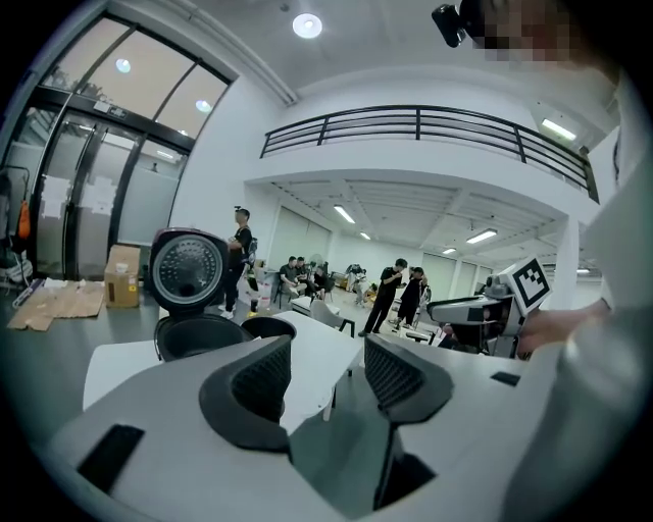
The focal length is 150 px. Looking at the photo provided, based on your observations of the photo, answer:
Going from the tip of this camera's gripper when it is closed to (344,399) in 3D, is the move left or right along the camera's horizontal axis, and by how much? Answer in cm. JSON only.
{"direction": "right", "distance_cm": 14.4}

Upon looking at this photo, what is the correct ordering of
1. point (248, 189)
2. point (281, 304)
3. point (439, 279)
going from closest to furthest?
1. point (248, 189)
2. point (281, 304)
3. point (439, 279)

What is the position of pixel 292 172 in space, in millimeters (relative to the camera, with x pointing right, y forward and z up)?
(-552, 2206, 1384)

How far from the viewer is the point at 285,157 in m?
2.306

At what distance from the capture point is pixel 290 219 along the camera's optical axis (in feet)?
14.556

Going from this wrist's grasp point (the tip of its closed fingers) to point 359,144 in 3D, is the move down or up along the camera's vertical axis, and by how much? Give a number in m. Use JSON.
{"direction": "up", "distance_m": 1.573}

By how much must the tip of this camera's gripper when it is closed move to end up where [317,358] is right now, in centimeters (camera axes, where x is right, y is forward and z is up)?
(-5.3, 54.7, -41.2)

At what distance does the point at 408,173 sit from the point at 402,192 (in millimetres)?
1000

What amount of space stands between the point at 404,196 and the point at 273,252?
11.292 ft

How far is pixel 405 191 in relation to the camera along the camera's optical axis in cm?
234.4

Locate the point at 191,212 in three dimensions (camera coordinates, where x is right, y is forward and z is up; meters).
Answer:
(-2.420, 2.150, 0.854)

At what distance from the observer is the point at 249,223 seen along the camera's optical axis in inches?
127.50

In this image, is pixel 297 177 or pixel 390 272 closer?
pixel 297 177

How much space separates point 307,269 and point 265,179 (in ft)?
9.118

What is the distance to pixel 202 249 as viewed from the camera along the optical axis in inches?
16.39

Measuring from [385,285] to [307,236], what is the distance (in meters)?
3.188

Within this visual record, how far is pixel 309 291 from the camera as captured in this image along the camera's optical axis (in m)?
3.847

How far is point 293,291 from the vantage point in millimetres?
3270

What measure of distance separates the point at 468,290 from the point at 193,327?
6.494 metres

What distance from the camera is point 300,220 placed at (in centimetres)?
480.7

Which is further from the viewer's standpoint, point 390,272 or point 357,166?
point 390,272

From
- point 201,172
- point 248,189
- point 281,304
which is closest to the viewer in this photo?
point 201,172

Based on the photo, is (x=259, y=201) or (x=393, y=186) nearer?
(x=393, y=186)

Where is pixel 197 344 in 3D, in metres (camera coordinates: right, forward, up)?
(-0.440, 0.391, -0.284)

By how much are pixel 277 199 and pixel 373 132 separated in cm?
277.4

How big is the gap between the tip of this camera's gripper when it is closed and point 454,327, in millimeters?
228

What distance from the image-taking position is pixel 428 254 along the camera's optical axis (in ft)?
15.296
